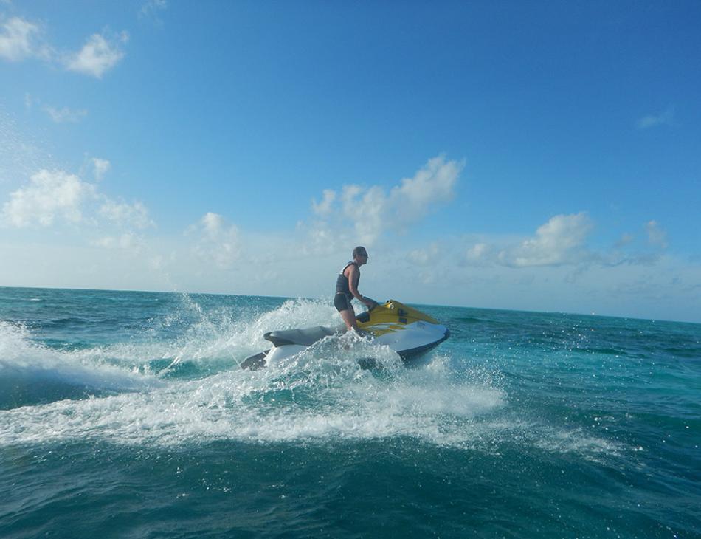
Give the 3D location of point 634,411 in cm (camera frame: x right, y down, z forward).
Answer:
(493, 247, 725)

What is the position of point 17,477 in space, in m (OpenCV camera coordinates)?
(-2.93, 1.83, 3.68)

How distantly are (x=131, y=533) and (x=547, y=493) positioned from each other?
355 centimetres

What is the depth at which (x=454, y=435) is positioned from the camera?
16.9ft

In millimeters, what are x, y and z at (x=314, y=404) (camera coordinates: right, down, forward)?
(-530, 2006, 6188)

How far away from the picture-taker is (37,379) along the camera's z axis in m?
6.61

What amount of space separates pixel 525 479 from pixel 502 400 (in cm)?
325

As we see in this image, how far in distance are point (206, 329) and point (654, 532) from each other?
15.0m

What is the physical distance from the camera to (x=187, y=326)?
18141 mm

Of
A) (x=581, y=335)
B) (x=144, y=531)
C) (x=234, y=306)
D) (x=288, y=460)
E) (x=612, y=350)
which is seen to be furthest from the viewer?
(x=234, y=306)

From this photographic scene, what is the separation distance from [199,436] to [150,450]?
0.53 metres

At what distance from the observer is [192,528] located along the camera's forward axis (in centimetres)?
311

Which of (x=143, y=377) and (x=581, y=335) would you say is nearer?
(x=143, y=377)

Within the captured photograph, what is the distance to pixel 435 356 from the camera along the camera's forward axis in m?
9.45

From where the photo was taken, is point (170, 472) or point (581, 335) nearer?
point (170, 472)

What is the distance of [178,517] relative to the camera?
10.6 feet

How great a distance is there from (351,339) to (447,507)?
447 centimetres

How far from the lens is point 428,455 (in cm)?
452

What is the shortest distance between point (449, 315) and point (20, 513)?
41105mm

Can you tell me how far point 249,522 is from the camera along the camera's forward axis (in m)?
3.21

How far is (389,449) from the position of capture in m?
4.64

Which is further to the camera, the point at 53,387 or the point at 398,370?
the point at 398,370

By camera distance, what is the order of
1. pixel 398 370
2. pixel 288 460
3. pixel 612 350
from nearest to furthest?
pixel 288 460 → pixel 398 370 → pixel 612 350
